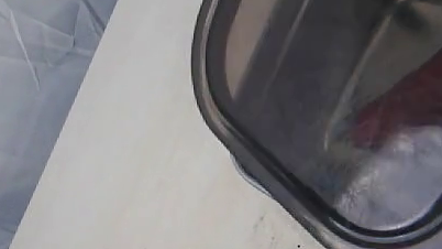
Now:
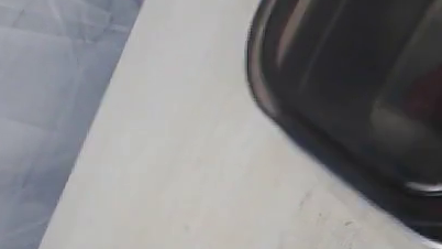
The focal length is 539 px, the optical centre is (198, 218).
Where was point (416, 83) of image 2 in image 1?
[358, 112]
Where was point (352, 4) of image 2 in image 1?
[296, 38]
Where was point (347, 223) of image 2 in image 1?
[298, 246]
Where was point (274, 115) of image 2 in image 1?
[226, 141]
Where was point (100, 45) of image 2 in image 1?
[62, 73]
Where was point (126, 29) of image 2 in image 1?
[90, 52]
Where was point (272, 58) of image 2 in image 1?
[221, 87]
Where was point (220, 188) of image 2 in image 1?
[177, 213]
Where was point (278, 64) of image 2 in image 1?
[227, 92]
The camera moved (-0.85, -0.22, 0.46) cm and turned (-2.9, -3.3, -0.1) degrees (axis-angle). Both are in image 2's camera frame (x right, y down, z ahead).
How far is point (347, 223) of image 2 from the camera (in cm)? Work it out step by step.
Match in image 1: (298, 246)
Lens distortion: small
Corrected for the turn = (298, 246) rotated by (2.9, 3.3, 0.1) degrees = (330, 219)
Parallax in x = 330 - 347 = -17 px
Pixels from centre = 330 - 198 = 132 px
Depth = (focal length · move right - pixels from centre · move ahead) / parallax = (539 · (-0.85) - 132 · 0.46) / (-17) = (-458.15 - 60.72) / (-17) = -518.87 / (-17) = 30.5 cm
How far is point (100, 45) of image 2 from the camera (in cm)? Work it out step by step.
Match in image 1: (62, 73)
Lens distortion: small
Corrected for the turn = (62, 73) rotated by (2.9, 3.3, 0.1) degrees = (93, 45)
Parallax in x = 93 - 100 = -7 px, too small to triangulate
Depth ≈ 60.5 cm
